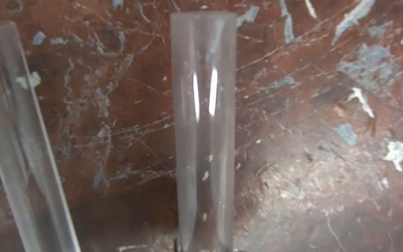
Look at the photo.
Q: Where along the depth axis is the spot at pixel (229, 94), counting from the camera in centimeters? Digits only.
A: 10.6
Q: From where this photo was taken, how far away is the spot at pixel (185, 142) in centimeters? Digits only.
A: 11.0
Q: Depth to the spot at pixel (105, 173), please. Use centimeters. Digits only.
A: 11.2
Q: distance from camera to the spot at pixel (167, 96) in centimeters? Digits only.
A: 10.6
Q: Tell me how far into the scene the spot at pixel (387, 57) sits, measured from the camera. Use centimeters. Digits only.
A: 10.5
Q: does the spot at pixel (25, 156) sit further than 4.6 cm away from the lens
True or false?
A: true
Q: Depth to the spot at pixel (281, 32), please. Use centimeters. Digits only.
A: 10.2
